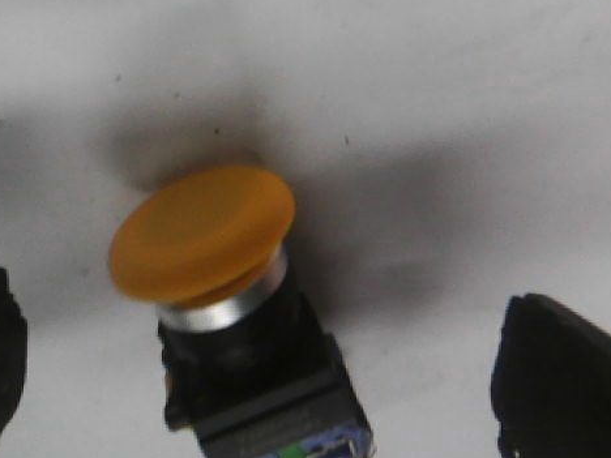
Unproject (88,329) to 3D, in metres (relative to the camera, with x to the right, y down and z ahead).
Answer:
(-0.050, 0.023, 0.147)

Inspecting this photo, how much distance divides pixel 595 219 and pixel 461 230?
3.4 centimetres

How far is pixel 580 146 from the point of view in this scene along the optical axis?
0.499 feet

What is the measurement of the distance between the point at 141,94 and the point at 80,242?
0.036m

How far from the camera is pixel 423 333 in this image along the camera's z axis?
166mm

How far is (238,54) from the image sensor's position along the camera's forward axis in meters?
0.128

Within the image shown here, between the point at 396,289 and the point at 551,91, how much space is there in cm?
5.8

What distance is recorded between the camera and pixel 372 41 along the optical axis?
0.433ft

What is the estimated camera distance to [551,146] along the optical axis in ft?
0.494

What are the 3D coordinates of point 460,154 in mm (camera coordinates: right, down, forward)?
(35, -17, 147)

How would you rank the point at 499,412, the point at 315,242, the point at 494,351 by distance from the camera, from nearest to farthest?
1. the point at 499,412
2. the point at 315,242
3. the point at 494,351

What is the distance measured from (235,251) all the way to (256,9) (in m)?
0.048

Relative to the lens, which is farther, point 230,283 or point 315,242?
point 315,242

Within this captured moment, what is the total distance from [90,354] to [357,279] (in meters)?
0.065

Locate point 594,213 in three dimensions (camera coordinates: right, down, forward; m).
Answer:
(0.070, -0.004, 0.161)

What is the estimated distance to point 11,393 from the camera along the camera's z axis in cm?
9.4

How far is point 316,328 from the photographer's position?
0.140 meters

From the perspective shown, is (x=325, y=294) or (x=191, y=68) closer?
(x=191, y=68)

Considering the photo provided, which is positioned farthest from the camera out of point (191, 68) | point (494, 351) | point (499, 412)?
point (494, 351)

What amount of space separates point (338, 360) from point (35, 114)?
82 mm

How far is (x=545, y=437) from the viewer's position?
0.303ft

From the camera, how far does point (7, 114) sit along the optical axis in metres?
0.124
